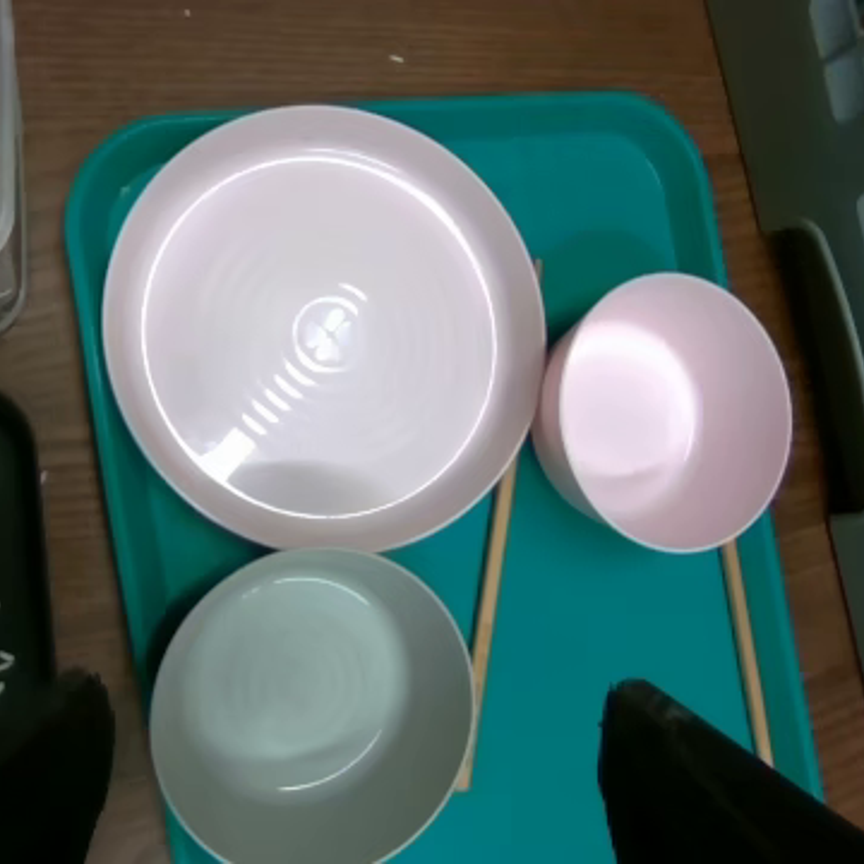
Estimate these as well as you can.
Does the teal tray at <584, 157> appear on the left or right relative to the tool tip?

right

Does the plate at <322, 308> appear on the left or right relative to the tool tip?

left

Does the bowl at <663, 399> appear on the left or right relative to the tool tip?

right

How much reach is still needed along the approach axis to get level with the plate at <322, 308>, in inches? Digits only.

10.0

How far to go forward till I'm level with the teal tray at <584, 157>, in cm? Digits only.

32.9

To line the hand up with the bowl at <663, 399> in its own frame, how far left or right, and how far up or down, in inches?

right 5.8, down 3.1

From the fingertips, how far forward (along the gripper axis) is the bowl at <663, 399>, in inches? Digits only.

10.9

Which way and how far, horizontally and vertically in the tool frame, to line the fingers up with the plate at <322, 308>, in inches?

left 0.6, down 1.1

